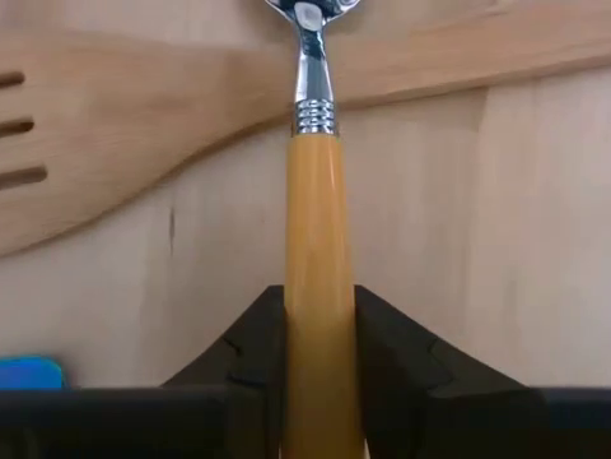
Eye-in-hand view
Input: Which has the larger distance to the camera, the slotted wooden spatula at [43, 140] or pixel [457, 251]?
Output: Probably pixel [457, 251].
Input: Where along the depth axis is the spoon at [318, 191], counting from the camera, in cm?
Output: Estimated at 9.5 cm.
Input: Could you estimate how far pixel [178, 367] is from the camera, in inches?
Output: About 4.4 in.
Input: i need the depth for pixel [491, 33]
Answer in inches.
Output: Close to 4.9 in.
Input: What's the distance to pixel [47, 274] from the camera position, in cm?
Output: Pixel [47, 274] sits about 10.7 cm away.
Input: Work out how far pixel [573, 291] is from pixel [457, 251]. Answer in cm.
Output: That's roughly 4.0 cm.
